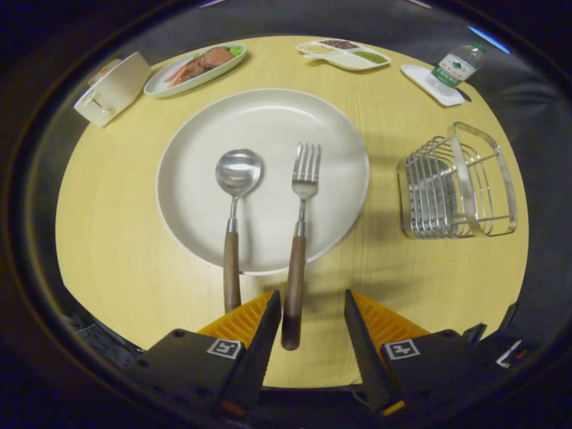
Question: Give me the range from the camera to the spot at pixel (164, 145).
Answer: About 0.195 metres.

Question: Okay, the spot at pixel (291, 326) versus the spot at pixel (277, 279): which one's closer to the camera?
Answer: The spot at pixel (291, 326).

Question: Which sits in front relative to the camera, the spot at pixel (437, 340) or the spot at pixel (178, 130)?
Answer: The spot at pixel (437, 340).

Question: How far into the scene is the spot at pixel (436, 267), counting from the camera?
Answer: About 0.156 metres.

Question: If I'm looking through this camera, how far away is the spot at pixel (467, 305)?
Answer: About 0.138 metres.

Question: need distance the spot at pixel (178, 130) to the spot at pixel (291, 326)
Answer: About 0.226 metres.

